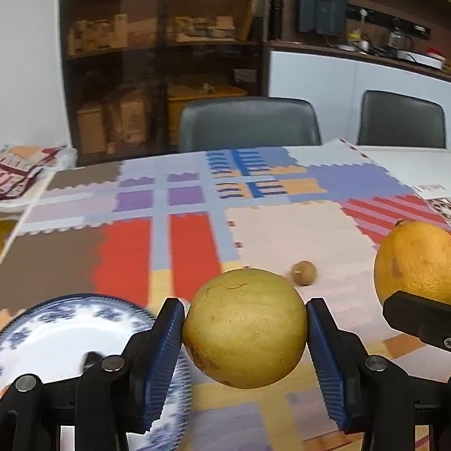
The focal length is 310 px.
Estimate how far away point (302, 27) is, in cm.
133.1
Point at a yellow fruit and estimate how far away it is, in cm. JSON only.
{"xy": [246, 319], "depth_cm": 9.9}
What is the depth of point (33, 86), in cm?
120.4
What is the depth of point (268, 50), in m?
1.090
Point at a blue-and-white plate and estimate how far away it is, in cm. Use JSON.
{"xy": [47, 341], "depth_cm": 25.4}
